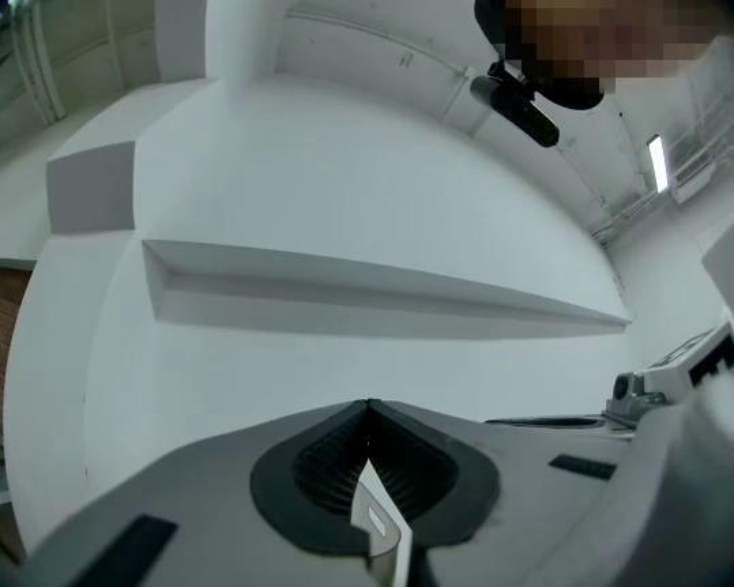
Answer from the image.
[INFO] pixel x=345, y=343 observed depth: 0.535 m
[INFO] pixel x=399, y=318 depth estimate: 0.625 m
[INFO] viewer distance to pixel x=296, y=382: 0.454 m
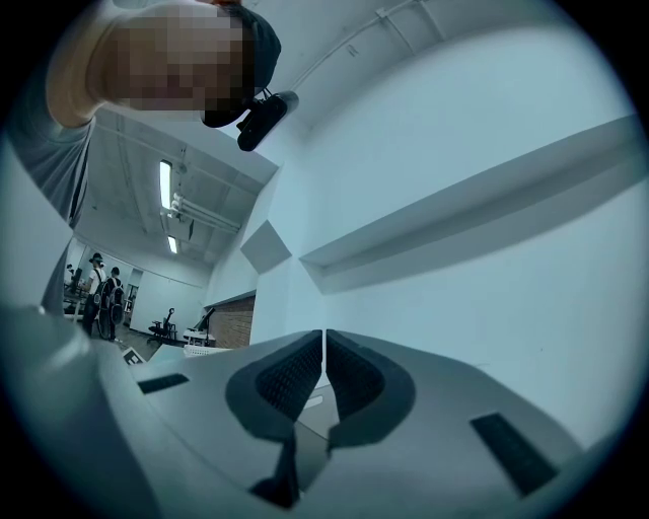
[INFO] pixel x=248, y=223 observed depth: 0.934 m
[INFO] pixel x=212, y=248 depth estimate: 3.588 m
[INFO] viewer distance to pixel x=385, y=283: 0.506 m
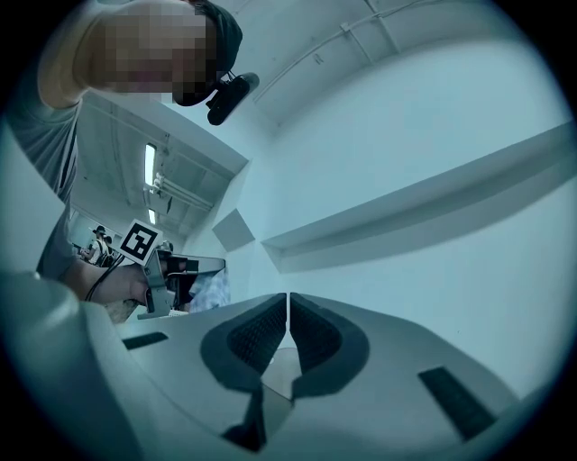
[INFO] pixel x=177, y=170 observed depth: 2.080 m
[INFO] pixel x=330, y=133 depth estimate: 0.660 m
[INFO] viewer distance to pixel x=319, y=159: 0.630 m
